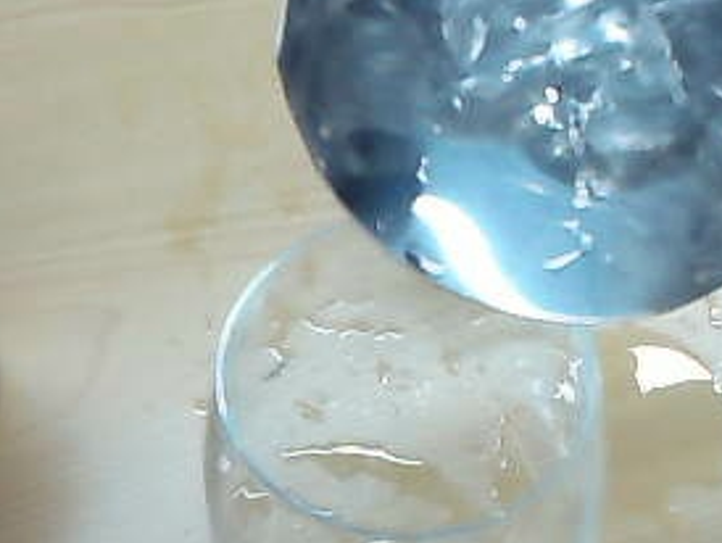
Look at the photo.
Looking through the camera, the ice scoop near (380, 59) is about 20.7cm away.
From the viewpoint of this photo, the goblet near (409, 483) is 40.7cm away.
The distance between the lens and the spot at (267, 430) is 41.9cm.
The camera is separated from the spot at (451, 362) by 43.6cm.
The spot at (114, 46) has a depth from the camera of 53.3cm.
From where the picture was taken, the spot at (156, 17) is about 54.4cm away.
